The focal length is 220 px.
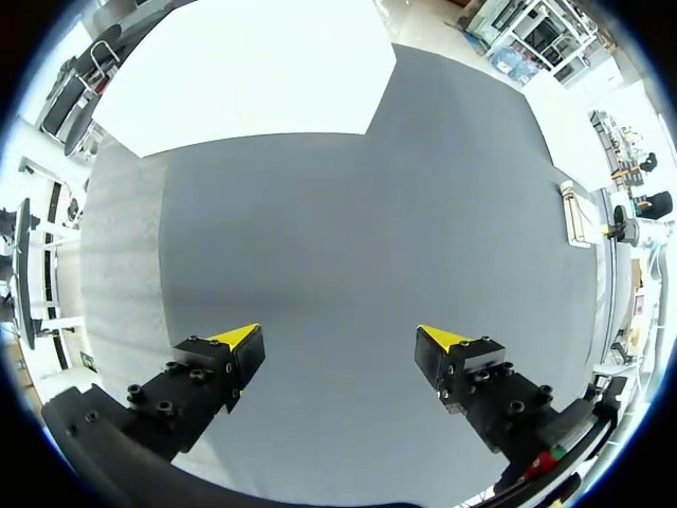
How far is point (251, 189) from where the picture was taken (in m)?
0.269

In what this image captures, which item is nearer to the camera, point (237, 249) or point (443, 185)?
point (237, 249)

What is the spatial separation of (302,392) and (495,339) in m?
0.321

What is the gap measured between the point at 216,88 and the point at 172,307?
278 millimetres

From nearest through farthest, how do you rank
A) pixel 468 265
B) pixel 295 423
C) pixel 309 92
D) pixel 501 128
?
pixel 309 92 < pixel 295 423 < pixel 468 265 < pixel 501 128

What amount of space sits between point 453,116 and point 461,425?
1.900ft

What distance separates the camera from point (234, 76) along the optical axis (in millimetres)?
152

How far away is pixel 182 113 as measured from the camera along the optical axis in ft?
0.597

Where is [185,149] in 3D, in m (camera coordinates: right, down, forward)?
(-0.235, -0.158, 0.260)

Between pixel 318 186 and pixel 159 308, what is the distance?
0.286 meters

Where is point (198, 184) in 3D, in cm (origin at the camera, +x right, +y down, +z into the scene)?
(-19.6, -9.4, 26.0)

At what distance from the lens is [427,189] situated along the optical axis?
30.0 cm

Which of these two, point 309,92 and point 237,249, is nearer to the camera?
point 309,92

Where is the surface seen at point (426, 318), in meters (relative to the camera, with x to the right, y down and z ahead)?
(0.121, 0.090, 0.281)

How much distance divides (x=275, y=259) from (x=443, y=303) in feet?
0.769

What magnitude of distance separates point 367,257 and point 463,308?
0.170m

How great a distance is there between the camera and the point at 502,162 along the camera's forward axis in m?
0.333

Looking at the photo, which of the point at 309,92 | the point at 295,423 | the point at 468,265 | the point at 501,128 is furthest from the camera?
the point at 501,128

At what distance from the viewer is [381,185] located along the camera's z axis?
291 millimetres

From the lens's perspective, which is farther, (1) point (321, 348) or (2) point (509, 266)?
(2) point (509, 266)

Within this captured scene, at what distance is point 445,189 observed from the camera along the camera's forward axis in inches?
11.97

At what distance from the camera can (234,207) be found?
0.264 metres

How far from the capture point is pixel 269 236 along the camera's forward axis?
26.6 centimetres
